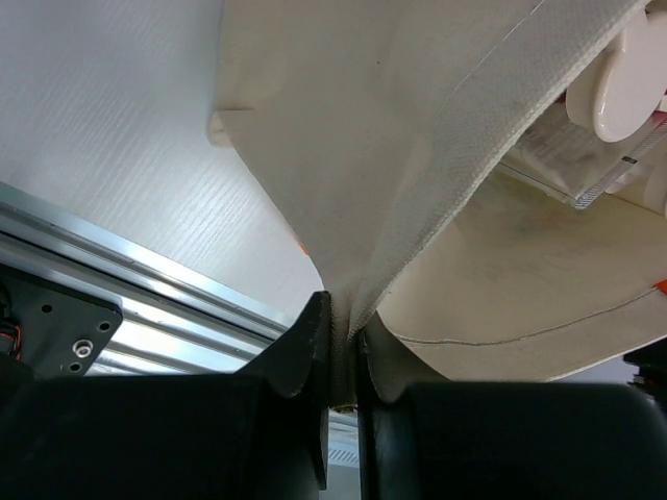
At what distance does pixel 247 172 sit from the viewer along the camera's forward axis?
12.21 inches

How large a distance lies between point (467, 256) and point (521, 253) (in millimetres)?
42

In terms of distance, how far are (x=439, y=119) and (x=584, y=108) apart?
0.087 meters

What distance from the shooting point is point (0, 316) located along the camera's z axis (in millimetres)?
262

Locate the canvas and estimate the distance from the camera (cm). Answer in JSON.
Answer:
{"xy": [396, 157], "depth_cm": 13.0}

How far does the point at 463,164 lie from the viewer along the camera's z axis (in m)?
0.095

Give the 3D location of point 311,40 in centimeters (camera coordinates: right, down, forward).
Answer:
(-1.3, -9.5, 18.3)

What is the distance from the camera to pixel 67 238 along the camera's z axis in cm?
27.3

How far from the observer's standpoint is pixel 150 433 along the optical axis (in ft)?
0.104

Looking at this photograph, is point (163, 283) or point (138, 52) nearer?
point (138, 52)

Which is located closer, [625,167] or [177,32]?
[625,167]

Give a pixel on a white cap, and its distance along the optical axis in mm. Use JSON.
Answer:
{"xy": [625, 83], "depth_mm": 152}

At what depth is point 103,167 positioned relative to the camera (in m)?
0.261

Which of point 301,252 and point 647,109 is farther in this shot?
point 301,252

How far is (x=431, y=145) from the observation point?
0.363 feet

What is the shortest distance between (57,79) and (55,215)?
0.085 metres

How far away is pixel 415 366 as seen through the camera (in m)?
0.087

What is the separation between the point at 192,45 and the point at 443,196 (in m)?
0.226

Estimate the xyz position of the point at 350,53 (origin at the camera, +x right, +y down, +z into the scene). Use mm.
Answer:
(5, -77, 158)
